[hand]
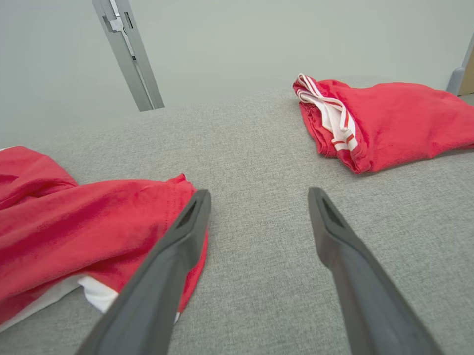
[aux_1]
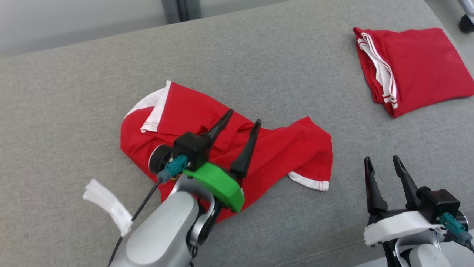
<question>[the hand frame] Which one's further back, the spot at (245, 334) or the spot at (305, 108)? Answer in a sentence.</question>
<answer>The more distant is the spot at (305, 108).</answer>
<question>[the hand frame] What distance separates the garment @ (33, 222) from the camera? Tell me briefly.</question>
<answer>18cm.</answer>
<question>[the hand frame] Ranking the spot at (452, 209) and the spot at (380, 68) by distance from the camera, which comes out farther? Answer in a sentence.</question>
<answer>The spot at (380, 68) is the more distant one.</answer>
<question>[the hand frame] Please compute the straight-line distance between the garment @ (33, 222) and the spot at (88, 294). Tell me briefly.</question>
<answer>About 7cm, straight-line.</answer>
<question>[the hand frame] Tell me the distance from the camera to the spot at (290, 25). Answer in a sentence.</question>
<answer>Its depth is about 63cm.</answer>
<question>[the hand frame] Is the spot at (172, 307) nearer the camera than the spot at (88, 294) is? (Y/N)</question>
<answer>Y</answer>
